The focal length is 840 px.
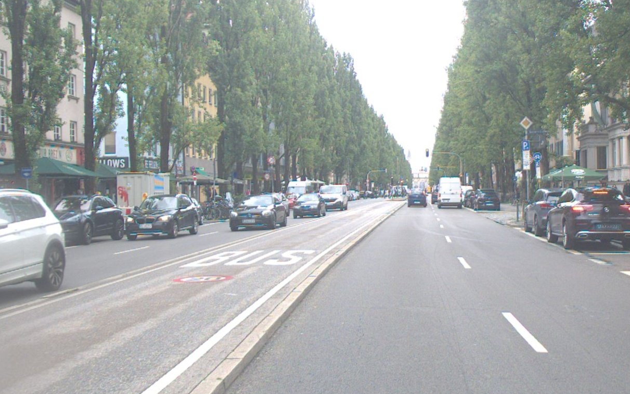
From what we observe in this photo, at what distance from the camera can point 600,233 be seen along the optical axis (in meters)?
21.2

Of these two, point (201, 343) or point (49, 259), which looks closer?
point (201, 343)

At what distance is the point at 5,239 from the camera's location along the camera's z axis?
12.8 meters

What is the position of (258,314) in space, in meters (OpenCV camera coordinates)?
(-0.65, 1.30, 9.92)

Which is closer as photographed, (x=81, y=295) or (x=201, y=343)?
(x=201, y=343)

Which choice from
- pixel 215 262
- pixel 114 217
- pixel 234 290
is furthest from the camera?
pixel 114 217

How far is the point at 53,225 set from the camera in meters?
14.4

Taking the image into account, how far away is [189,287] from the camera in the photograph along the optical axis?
42.3 ft

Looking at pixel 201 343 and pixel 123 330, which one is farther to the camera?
pixel 123 330

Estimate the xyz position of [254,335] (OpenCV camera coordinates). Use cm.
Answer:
(-60, 133, 854)

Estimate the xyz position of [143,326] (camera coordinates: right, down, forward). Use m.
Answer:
(-1.81, 1.31, 9.14)

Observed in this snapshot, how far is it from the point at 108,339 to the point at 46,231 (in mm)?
6033

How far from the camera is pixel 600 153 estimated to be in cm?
7242

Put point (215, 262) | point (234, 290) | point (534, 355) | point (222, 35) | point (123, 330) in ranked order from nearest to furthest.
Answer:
point (534, 355), point (123, 330), point (234, 290), point (215, 262), point (222, 35)

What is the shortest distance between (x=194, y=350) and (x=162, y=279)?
6.87 metres

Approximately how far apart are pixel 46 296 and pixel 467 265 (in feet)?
27.0

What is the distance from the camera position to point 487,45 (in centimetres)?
6225

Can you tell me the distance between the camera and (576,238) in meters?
21.6

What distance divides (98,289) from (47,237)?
1476 millimetres

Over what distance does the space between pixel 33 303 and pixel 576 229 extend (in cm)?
1418

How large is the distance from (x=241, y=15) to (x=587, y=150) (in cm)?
3213

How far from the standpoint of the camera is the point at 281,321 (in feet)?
31.3

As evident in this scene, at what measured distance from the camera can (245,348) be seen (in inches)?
304
